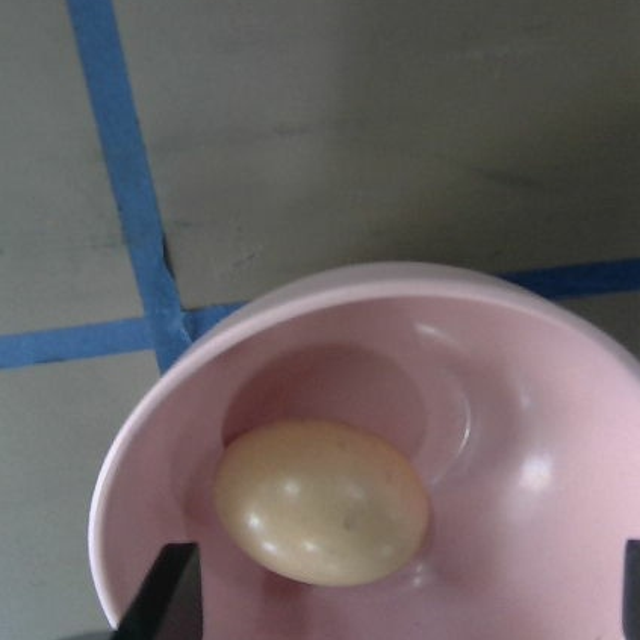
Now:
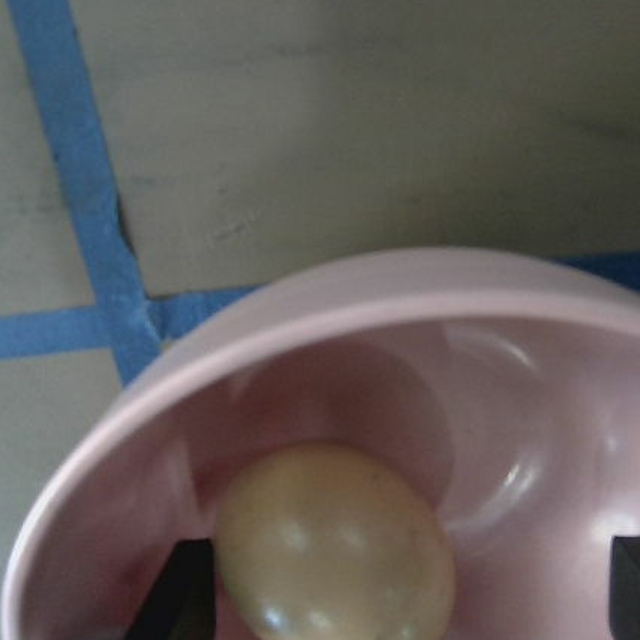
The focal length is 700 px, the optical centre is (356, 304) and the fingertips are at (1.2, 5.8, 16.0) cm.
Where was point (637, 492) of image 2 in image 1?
[550, 441]
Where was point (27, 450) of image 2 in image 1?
[87, 433]
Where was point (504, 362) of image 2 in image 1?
[446, 347]
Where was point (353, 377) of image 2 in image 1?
[336, 365]
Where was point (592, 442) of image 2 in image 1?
[512, 401]
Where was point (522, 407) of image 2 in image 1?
[462, 380]
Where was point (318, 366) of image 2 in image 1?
[310, 358]
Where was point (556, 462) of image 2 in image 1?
[491, 420]
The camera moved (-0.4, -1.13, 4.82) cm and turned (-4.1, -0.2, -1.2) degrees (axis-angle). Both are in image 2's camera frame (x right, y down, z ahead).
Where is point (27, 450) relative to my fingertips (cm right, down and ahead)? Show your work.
Match in image 1: (87, 433)
Lens distortion: small
Without the rotation = (87, 433) rotated by (4.1, 0.2, 1.2) degrees = (90, 376)
Disparity in y = 376 − 450 = -74 px
Pixels from centre = 376 − 304 = 72 px
Depth = (focal length × move down − pixels from centre × move ahead) / disparity = (700 × (-1.13) − 72 × 4.82) / (-74) = (-791 − 347.04) / (-74) = -1138.04 / (-74) = 15.4 cm
Right of the camera = (x − centre x) × depth / focal length = (27 − 356) × 15.4 / 700 = -7.2 cm
Down from the camera = (y − centre y) × depth / focal length = (450 − 304) × 15.4 / 700 = 3.2 cm
Offset = (right, down, depth) − fingertips = (-7.2, 3.2, 15.4) − (1.2, 5.8, 16.0) = (-8.4, -2.6, -0.6) cm
Between the fingers? no
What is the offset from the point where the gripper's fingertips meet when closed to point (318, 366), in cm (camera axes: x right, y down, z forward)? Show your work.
Match in image 1: (310, 358)
Lens distortion: small
Without the rotation = (310, 358) rotated by (4.1, 0.2, 1.2) degrees = (312, 307)
Disparity in y = 307 − 366 = -59 px
Pixels from centre = 307 − 304 = 3 px
Depth = (focal length × move down − pixels from centre × move ahead) / disparity = (700 × (-1.13) − 3 × 4.82) / (-59) = (-791 − 14.46) / (-59) = -805.46 / (-59) = 13.7 cm
Right of the camera = (x − centre x) × depth / focal length = (318 − 356) × 13.7 / 700 = -0.7 cm
Down from the camera = (y − centre y) × depth / focal length = (366 − 304) × 13.7 / 700 = 1.2 cm
Offset = (right, down, depth) − fingertips = (-0.7, 1.2, 13.7) − (1.2, 5.8, 16.0) = (-1.9, -4.6, -2.3) cm
Between the fingers? no
